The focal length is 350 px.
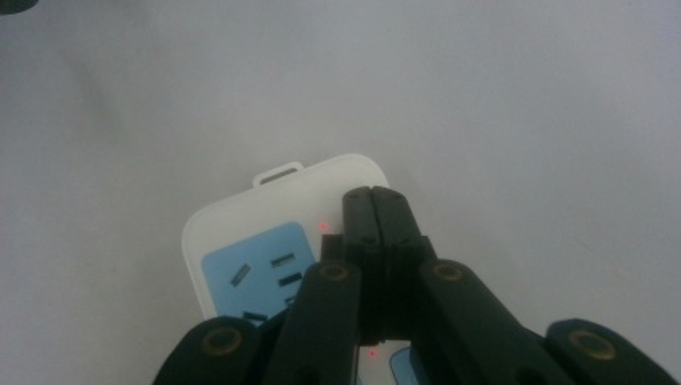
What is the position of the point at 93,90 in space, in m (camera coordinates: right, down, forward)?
(-0.104, -0.043, 0.146)

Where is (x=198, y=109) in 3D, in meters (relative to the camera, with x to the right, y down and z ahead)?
(-0.060, -0.035, 0.146)

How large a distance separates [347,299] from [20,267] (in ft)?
0.486

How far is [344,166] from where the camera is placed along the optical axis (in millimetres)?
116

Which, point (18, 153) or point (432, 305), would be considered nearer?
point (432, 305)

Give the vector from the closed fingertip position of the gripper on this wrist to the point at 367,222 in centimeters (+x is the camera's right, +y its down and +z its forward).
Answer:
(-0.2, 0.1, -3.0)

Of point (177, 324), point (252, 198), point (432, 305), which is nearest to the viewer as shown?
point (432, 305)

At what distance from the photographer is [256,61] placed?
14.9cm

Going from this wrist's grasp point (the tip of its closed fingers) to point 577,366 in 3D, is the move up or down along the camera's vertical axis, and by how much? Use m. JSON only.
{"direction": "down", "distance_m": 0.019}

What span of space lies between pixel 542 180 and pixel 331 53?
104 millimetres

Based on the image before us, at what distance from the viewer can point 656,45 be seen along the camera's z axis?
0.500 feet

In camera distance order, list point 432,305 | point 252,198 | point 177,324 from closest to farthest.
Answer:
point 432,305 < point 252,198 < point 177,324

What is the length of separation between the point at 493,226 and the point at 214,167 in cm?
11.8

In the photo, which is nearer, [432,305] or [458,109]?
[432,305]

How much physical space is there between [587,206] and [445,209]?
0.059 meters

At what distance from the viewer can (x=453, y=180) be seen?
145 mm

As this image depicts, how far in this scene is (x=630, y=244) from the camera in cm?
14.3

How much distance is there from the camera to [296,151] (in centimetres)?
14.5

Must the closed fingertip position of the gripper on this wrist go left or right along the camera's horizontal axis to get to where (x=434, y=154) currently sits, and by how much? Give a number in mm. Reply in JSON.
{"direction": "right", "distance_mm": 31}

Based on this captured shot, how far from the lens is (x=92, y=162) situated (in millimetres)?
143

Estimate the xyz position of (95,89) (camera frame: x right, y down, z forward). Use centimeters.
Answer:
(-10.3, -4.4, 14.6)

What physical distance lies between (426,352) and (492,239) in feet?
0.286

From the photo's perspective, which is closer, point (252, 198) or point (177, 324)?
point (252, 198)

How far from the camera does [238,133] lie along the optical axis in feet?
0.479

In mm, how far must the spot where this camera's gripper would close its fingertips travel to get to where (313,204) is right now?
18

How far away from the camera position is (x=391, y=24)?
0.498 feet

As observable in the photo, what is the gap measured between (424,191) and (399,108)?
3.7cm
